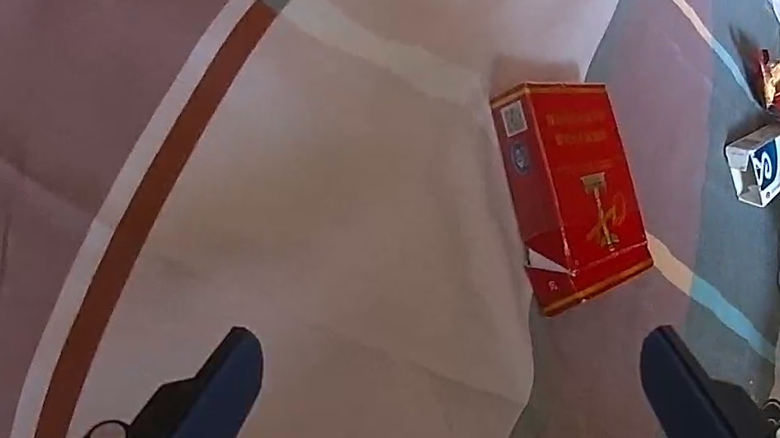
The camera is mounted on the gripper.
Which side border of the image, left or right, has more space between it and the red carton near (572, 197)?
left
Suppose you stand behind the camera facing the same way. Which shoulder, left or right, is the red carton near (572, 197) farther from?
left
